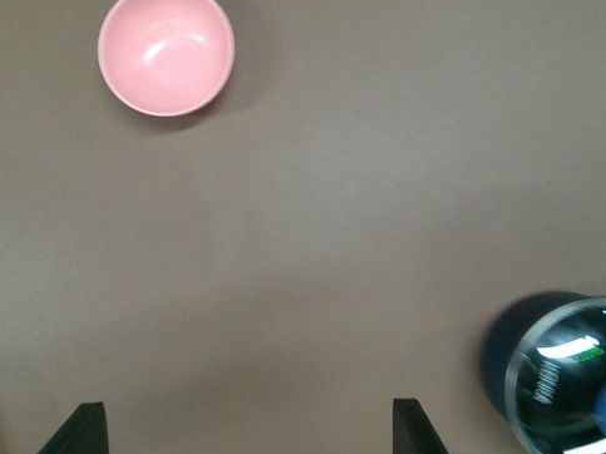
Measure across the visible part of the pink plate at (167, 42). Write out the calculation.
True size: about 13.9 cm
Edge pixels: (98, 48), (233, 48)
Size in the image = 233 - 98 = 135 px
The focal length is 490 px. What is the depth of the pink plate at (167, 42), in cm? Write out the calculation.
Distance from the camera = focal length * true size / size in the image = 490 * 13.9 / 135 = 50.5 cm
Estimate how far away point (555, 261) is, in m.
0.518
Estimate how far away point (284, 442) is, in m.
0.536
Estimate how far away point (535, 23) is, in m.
0.513
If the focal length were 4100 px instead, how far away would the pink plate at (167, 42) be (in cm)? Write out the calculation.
Distance from the camera = focal length * true size / size in the image = 4100 * 13.9 / 135 = 422.1 cm
